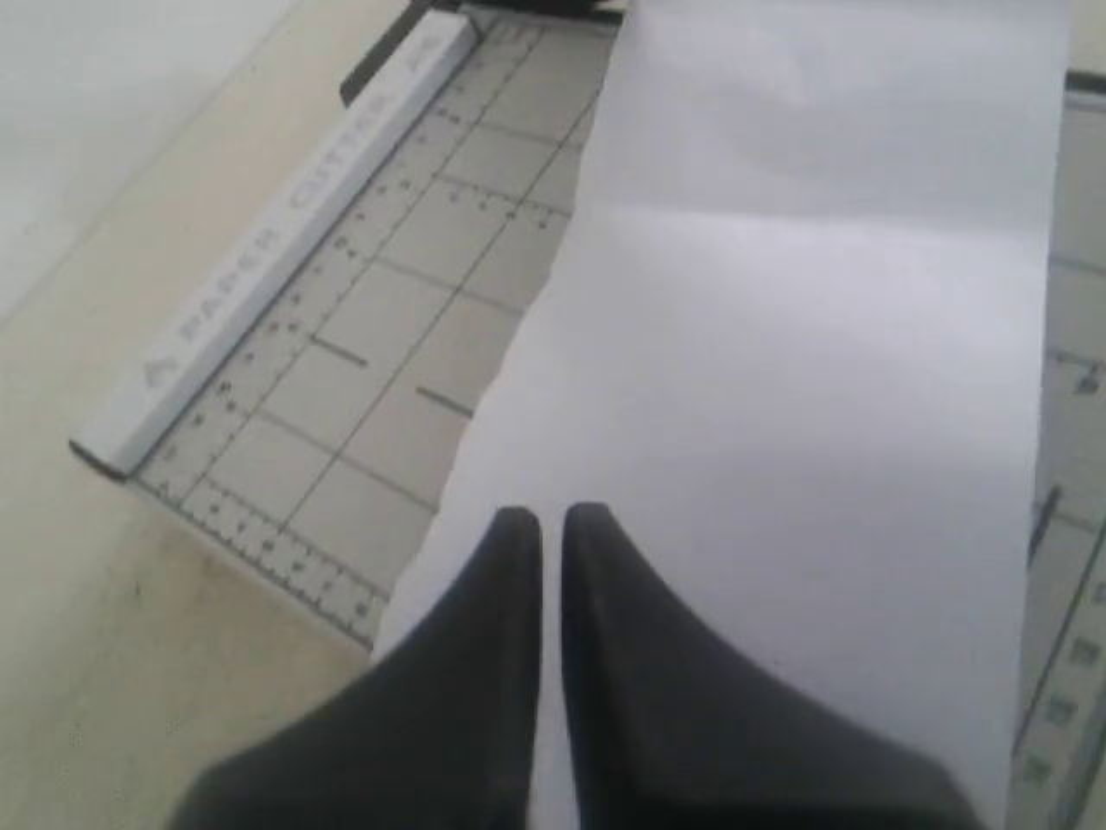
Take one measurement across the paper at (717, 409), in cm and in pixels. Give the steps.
Real size ≈ 10.8 cm
Edge pixels: (487, 392), (1035, 433)
Size in pixels = √((1035 − 487)² + (433 − 392)²) = 550 px
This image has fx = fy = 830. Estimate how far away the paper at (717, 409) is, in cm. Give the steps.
Distance from the camera = focal length × real size ÷ size in pixels = 830 × 10.8 ÷ 550 = 16.3 cm
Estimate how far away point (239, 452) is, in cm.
20.5
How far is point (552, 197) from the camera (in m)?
0.215
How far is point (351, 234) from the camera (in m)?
0.231
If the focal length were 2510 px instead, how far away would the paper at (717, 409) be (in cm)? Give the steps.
Distance from the camera = focal length × real size ÷ size in pixels = 2510 × 10.8 ÷ 550 = 49.3 cm
